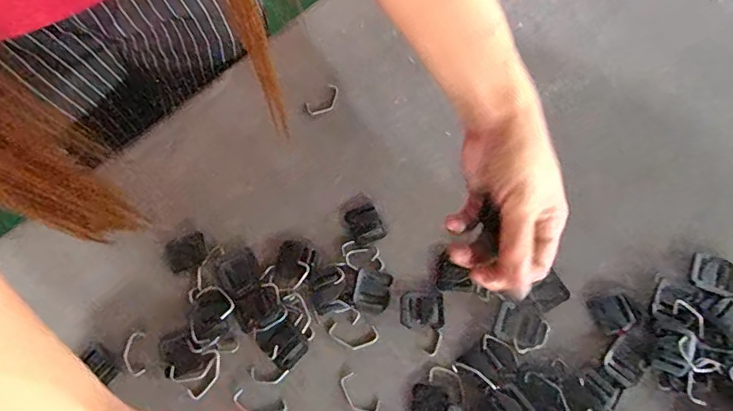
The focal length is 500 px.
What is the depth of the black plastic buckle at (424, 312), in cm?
39.5
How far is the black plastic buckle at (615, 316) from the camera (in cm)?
38.8
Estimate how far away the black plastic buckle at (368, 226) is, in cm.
42.1
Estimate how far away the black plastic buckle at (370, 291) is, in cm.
39.9
